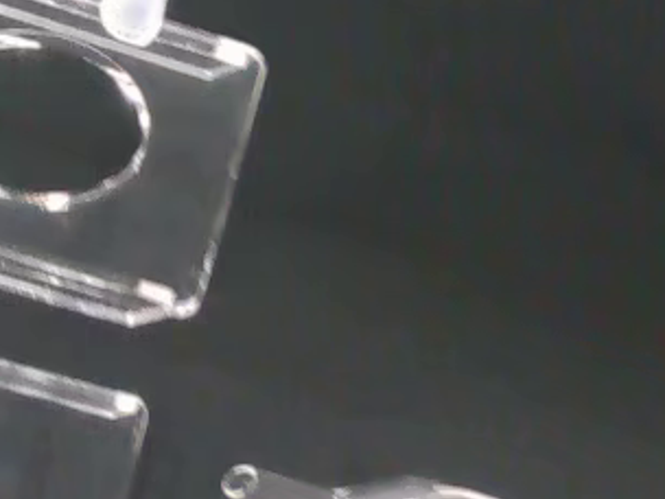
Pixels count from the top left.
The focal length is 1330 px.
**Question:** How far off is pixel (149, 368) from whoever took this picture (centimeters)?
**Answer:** 46.6

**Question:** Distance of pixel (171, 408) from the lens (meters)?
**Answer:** 0.459

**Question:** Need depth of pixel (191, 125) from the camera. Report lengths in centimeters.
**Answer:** 28.5

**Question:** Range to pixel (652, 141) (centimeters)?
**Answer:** 60.6

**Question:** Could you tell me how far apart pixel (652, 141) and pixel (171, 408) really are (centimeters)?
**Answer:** 26.7

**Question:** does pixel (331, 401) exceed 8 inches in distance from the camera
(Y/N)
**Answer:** Y

